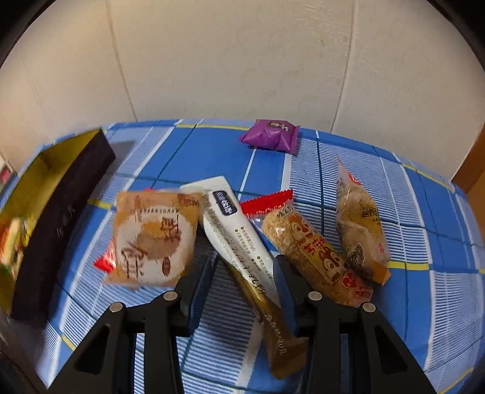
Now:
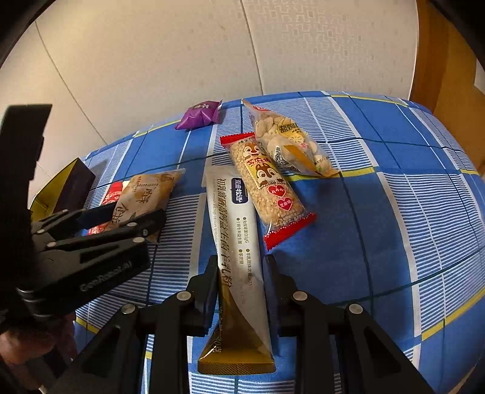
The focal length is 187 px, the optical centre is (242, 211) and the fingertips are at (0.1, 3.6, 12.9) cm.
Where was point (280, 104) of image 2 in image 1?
[358, 156]
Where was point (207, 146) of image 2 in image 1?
[279, 182]
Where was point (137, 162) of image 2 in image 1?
[176, 163]
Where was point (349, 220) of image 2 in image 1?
[402, 317]
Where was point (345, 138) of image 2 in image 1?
[413, 223]
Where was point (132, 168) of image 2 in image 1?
[169, 169]
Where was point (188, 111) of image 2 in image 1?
[261, 125]
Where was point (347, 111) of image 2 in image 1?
[416, 190]
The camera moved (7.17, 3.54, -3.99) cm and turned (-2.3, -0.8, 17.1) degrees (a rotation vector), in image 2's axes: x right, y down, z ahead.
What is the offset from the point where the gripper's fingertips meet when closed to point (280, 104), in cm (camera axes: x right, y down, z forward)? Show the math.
In image 1: (358, 156)
Lens distortion: too large to triangulate
Estimated depth ~ 24.3 cm
Right of the camera ~ 5.7 cm
Down from the camera ~ -16.1 cm
From the fingertips = (right, down, depth) - fingertips = (5.7, -16.1, 24.3) - (0.1, 3.6, 12.9) = (5.6, -19.7, 11.4) cm
Between the fingers? no
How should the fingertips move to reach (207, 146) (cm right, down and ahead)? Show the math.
In image 1: (279, 182)
Lens distortion: small
With the camera's turn undone = (279, 182) rotated by (2.3, 0.8, -17.1) degrees = (271, 164)
Shift in x = 271 - 207 = 64 px
Pixels from centre = 271 - 242 = 29 px
Depth = (focal length * move right - pixels from centre * move ahead) / shift = (187 * 7.17 - 29 * (-3.99)) / 64 = (1340.79 - (-115.71)) / 64 = 1456.5 / 64 = 22.8 cm
Right of the camera ~ -4.5 cm
Down from the camera ~ -8.4 cm
From the fingertips = (right, down, depth) - fingertips = (-4.5, -8.4, 22.8) - (0.1, 3.6, 12.9) = (-4.6, -12.0, 9.9) cm
Between the fingers? no
